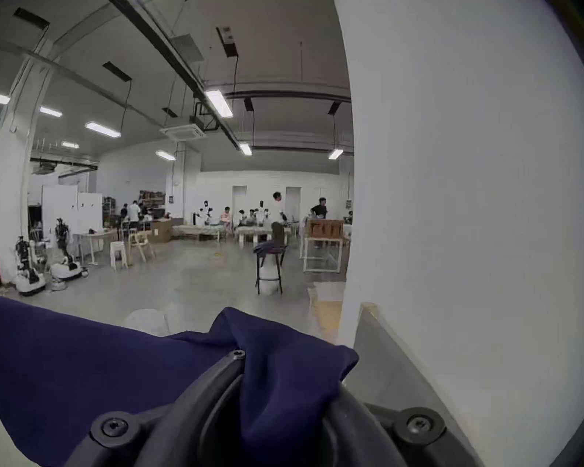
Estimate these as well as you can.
**Question:** Which one is deeper in the image, the spot at x=155, y=278 or the spot at x=278, y=104? Tell me briefly.
**Answer:** The farther one is the spot at x=278, y=104.

**Question:** Check whether the distance from the camera to the spot at x=145, y=195 exceeds 20 meters.
**Answer:** nope

**Question:** Give me the depth of the spot at x=188, y=103. Tell me briefly.
**Answer:** 5.60 meters.

**Question:** how far the spot at x=278, y=104 from the spot at x=317, y=171
Tell me briefly.
**Answer:** I get 2.73 meters.

**Question:** Depth comparison between the spot at x=354, y=107 and the spot at x=317, y=171: which is farther? Tell me briefly.
**Answer:** The spot at x=317, y=171 sits farther back.

**Question:** How far is the spot at x=208, y=271 from where the picture was taken? Tell me briefly.
**Answer:** I'd say 3.72 meters.

